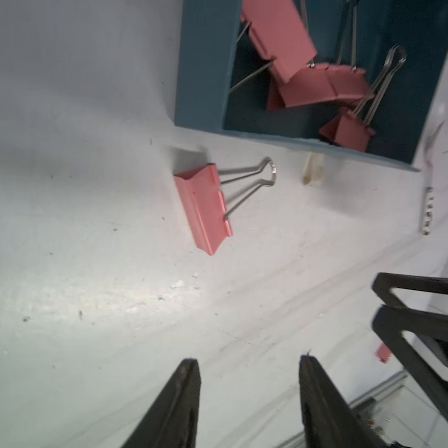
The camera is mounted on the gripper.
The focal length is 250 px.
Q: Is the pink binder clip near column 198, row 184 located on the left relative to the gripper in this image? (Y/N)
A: Y
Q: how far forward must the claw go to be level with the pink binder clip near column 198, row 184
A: approximately 0.084 m
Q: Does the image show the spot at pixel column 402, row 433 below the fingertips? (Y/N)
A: Y
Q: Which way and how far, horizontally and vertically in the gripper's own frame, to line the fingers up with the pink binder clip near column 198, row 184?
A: left: 0.026 m / up: 0.040 m
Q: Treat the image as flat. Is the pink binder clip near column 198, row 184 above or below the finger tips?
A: above
